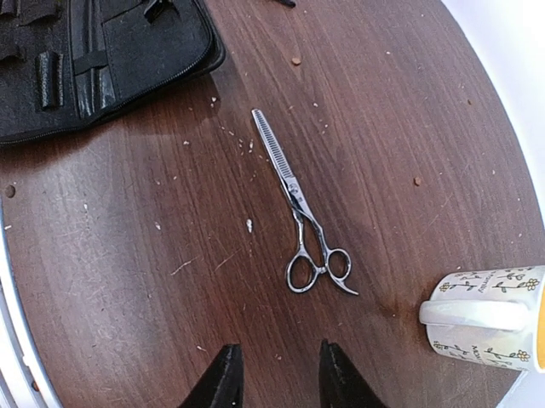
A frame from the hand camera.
Pushing it away from the image centre, which direction does the mug go: left or right? Answer in JSON.
Answer:
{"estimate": "right"}
From the camera's view, if the gripper moved a little rightward, would the space between it and the mug get smaller or larger? Answer in JSON.
Answer:
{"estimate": "smaller"}
